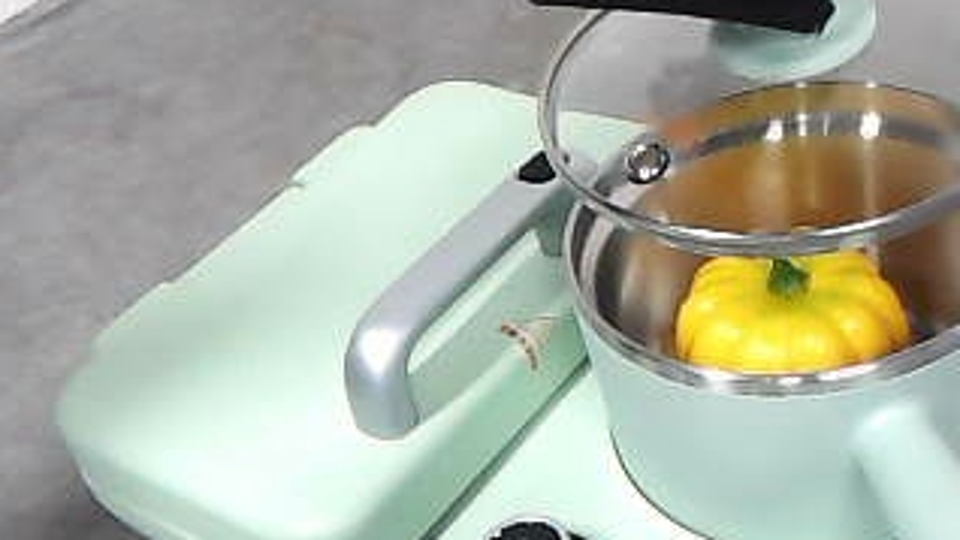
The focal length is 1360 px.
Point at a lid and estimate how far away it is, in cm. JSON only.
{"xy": [810, 46], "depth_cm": 43.9}
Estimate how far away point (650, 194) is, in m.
0.437
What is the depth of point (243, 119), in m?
0.828
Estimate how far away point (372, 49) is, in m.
0.862
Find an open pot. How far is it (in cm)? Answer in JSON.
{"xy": [795, 460], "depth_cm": 42.4}
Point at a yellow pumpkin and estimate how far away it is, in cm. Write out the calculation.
Location: (795, 315)
Edges: (673, 319), (905, 308)
Size in the image = √((905 − 673)² + (319 − 308)²) = 232 px
Physical size ≈ 8.1 cm
Distance = focal length × physical size / size in the image = 1360 × 8.1 / 232 = 47.5 cm
